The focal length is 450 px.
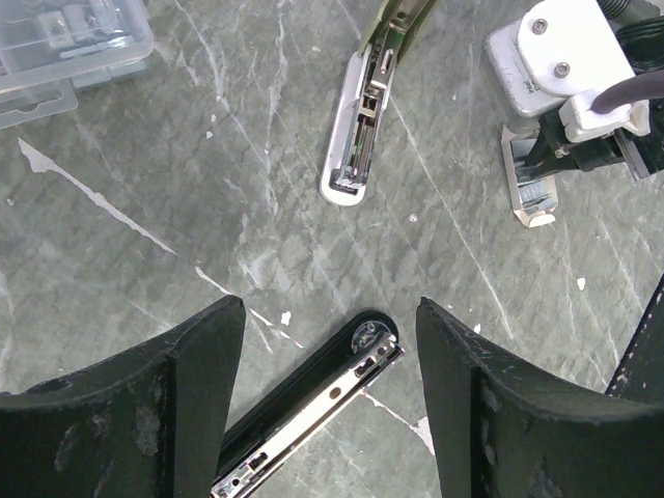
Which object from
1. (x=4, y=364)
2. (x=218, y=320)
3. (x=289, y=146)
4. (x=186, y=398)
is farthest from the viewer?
(x=289, y=146)

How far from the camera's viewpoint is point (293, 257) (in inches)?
11.28

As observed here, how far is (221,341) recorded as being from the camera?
12.3 cm

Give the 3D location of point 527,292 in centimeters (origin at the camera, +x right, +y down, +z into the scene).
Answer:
(15.1, 3.3, 34.1)

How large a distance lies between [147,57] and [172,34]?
21 millimetres

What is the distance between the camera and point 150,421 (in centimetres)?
8.0

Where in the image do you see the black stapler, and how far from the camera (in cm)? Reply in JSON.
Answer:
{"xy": [307, 416], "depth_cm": 25.5}

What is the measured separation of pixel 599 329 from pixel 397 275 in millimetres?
189

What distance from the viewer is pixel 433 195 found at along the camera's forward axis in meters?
0.320

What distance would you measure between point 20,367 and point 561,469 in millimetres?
269

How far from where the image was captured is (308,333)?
287 mm

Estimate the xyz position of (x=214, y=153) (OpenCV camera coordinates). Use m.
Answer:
(-0.072, -0.058, 0.275)

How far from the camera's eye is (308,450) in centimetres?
28.2

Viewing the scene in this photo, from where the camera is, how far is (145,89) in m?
0.266

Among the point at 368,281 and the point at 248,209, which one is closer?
the point at 248,209

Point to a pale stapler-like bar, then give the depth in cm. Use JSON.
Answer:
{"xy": [356, 136], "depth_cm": 28.2}

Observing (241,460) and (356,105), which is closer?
(241,460)

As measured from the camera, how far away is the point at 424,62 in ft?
1.065

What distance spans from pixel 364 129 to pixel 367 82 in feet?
0.092
